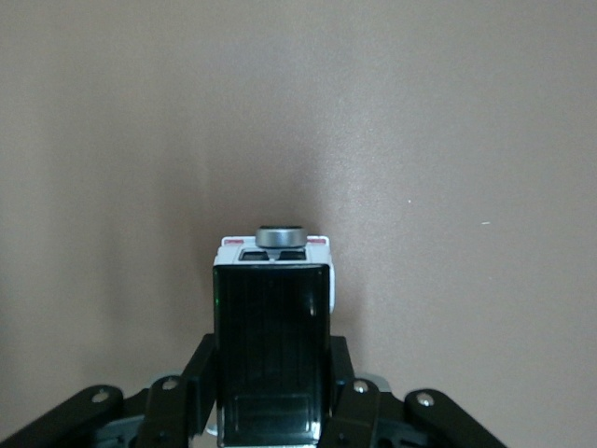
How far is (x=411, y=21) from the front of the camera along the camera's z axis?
17.2 cm

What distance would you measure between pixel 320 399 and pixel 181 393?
0.051 m

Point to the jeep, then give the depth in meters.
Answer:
(272,307), 0.132 meters

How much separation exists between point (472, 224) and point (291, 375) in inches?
4.60

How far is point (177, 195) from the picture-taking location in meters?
0.173

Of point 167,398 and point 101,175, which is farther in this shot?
point 101,175

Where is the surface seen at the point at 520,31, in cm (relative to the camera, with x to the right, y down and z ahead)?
(10.8, -9.5, 17.5)

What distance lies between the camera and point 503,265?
0.184 m

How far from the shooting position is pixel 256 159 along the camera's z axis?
17.4 cm

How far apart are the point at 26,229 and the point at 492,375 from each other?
24.5cm

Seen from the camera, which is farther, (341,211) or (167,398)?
(341,211)

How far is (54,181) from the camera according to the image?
16.9 cm

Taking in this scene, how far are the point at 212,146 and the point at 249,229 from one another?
43 millimetres

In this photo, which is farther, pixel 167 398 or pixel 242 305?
pixel 242 305

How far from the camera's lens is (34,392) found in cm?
17.7

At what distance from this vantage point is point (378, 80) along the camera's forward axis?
0.174m

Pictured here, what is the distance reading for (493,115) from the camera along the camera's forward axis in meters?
0.178

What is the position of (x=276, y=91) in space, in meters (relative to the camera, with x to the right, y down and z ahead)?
(-0.012, -0.064, 0.172)
